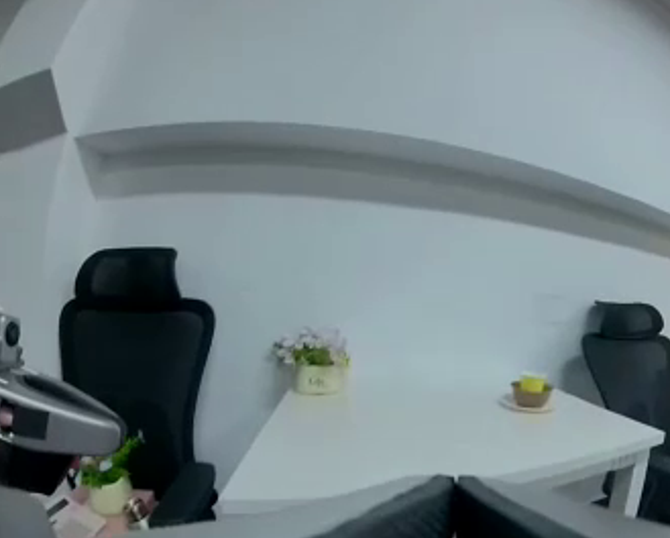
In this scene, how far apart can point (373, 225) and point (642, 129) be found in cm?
128.3

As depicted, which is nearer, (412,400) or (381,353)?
(412,400)

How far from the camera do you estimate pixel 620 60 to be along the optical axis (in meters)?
0.93

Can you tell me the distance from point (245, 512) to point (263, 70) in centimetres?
105.1

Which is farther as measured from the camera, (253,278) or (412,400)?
(253,278)

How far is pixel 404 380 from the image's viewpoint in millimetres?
941

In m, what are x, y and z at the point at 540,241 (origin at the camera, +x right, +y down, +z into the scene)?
(0.748, -0.131, 0.980)

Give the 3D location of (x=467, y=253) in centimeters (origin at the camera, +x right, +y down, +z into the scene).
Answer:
(43.8, -6.2, 98.2)

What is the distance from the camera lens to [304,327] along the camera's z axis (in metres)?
0.97

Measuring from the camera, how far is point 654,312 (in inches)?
31.05

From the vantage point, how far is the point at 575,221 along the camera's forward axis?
0.99m

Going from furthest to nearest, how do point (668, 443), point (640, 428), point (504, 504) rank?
1. point (668, 443)
2. point (640, 428)
3. point (504, 504)

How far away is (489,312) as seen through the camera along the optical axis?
95.5cm

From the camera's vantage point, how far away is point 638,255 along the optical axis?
0.96 meters

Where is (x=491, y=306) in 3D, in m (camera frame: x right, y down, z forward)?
(0.530, 0.121, 0.956)

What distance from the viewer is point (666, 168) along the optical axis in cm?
85.4

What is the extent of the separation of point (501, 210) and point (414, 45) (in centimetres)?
64.0

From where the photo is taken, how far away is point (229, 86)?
905mm

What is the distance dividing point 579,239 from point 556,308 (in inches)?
12.55

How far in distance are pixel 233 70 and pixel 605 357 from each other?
1.54 m

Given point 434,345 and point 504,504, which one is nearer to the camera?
point 504,504

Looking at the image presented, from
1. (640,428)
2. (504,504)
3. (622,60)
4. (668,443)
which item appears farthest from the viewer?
(622,60)

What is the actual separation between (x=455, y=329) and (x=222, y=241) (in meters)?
0.79
